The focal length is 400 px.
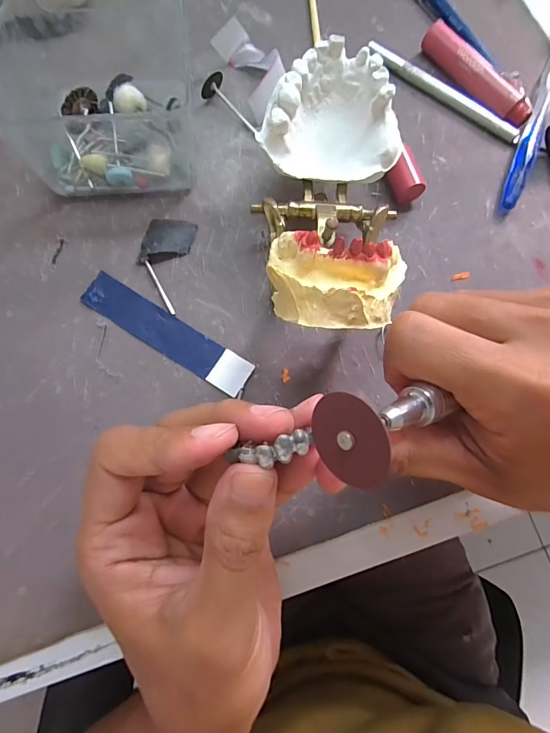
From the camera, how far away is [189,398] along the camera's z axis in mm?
212

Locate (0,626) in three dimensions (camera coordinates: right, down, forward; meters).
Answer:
(-0.127, 0.120, 0.182)

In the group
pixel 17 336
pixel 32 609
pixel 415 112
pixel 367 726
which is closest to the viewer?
pixel 32 609

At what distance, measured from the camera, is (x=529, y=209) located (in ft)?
0.82

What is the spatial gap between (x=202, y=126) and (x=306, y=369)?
0.557ft

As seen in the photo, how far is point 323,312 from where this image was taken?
0.499ft

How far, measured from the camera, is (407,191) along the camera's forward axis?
23.7 centimetres

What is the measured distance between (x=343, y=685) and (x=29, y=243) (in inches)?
17.54

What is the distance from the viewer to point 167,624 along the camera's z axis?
0.13m

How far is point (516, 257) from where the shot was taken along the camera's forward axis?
242mm

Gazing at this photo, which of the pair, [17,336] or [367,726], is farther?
[367,726]

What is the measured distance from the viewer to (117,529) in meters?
0.13

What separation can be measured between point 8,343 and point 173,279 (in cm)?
9.5

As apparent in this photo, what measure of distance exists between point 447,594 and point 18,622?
374mm

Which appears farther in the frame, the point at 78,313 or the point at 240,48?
the point at 240,48

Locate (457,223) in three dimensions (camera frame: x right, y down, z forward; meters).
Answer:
(0.112, -0.088, 0.246)

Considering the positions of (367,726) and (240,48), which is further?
(367,726)

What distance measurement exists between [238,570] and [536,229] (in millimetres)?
260

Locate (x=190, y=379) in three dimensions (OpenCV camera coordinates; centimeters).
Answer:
(-4.6, 0.7, 21.4)

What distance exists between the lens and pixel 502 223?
0.811 ft

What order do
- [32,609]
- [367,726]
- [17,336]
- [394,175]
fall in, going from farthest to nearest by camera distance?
[367,726]
[394,175]
[17,336]
[32,609]

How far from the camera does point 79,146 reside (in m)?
0.23

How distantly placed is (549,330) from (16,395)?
238 mm
